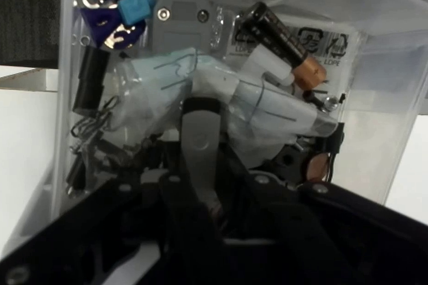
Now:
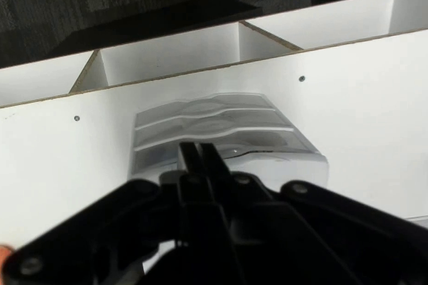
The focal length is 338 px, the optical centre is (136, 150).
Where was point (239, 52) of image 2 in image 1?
hidden
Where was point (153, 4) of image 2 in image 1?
hidden
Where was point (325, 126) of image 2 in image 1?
hidden
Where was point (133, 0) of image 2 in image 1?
hidden
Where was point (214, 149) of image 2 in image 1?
on the gripper
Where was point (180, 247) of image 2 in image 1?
on the gripper
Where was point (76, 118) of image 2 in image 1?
out of view
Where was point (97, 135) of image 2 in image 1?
out of view
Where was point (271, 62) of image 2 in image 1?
hidden
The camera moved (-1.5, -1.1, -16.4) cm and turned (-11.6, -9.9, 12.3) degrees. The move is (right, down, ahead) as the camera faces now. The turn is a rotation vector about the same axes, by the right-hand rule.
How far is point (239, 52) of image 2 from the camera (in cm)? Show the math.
Match in image 1: hidden, so can't triangulate
Estimated depth ~ 70.8 cm
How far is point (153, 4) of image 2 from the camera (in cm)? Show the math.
Match in image 1: hidden, so can't triangulate
Estimated depth ~ 113.2 cm
